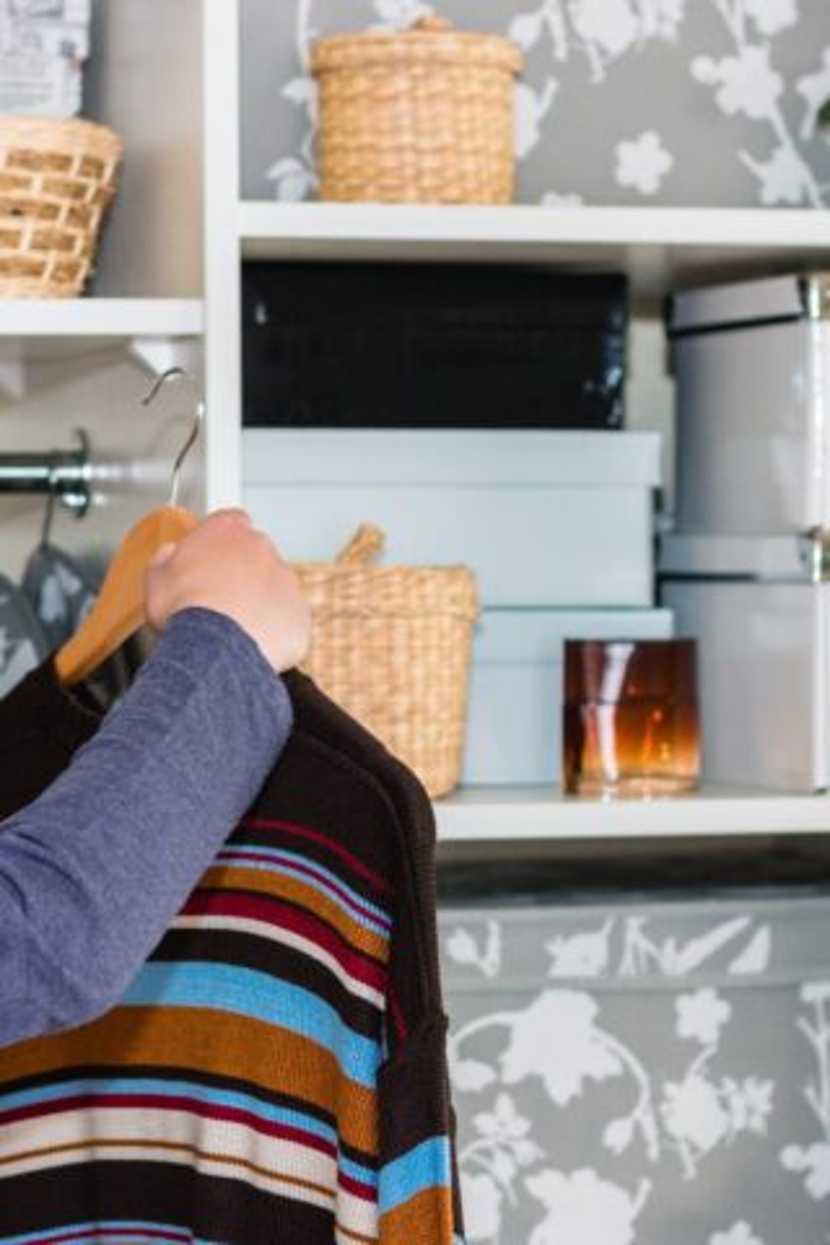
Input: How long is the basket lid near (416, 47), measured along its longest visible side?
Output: 0.13 meters
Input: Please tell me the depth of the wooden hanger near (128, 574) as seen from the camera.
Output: 1.97 meters
